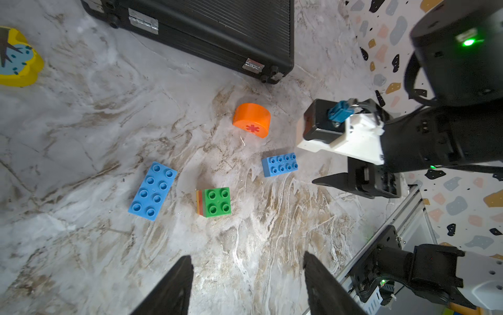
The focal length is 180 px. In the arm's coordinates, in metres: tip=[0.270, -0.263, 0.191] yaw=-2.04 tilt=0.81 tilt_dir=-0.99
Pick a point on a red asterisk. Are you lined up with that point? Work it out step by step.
Red asterisk: at (253, 129)
Where the gripper would land if it went straight down: (190, 226)
Offset right in the picture ≈ 0.093 m
Offset up in the picture ≈ 0.146 m
Picture right, in the arm's axes = (cos(yaw), sin(yaw)) = (cos(-2.04), sin(-2.04)) = (-0.452, -0.892)
Picture up, in the arm's axes = (-sin(yaw), cos(yaw)) = (0.892, -0.452)
Move = offset right × picture right + offset up × picture up = 0.093 × (-0.452, -0.892) + 0.146 × (0.892, -0.452) = (0.088, -0.149) m
Goal = tip + move = (0.270, -0.263) + (0.088, -0.149) = (0.358, -0.412) m
Distance to move = √(0.088² + (-0.149)²) = 0.173 m
Lined up (within 0.02 m)? 0.173 ≥ 0.02, so no
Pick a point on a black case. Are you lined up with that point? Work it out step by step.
Black case: at (218, 27)
Where the gripper would land if it went straight down: (190, 226)
Offset right in the picture ≈ 0.010 m
Offset up in the picture ≈ 0.253 m
Picture right, in the arm's axes = (cos(yaw), sin(yaw)) = (cos(-2.04), sin(-2.04)) = (-0.452, -0.892)
Picture up, in the arm's axes = (-sin(yaw), cos(yaw)) = (0.892, -0.452)
Move = offset right × picture right + offset up × picture up = 0.010 × (-0.452, -0.892) + 0.253 × (0.892, -0.452) = (0.221, -0.123) m
Goal = tip + move = (0.270, -0.263) + (0.221, -0.123) = (0.491, -0.386) m
Distance to move = √(0.221² + (-0.123)²) = 0.253 m
Lined up (within 0.02 m)? 0.253 ≥ 0.02, so no
